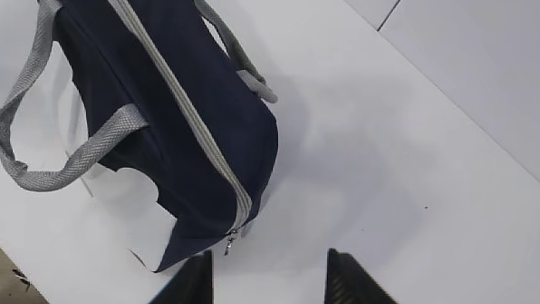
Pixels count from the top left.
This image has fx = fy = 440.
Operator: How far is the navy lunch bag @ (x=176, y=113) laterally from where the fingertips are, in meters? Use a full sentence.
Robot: The lateral shift required before the jaws line up with the navy lunch bag @ (x=176, y=113) is 0.07 meters to the left.
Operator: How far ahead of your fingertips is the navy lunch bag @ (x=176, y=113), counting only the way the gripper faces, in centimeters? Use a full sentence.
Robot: The fingertips would draw even with the navy lunch bag @ (x=176, y=113) after a forward move of 23 centimeters.
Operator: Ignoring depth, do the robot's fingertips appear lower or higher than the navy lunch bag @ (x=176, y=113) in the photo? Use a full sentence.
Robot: The robot's fingertips are lower in the photo.
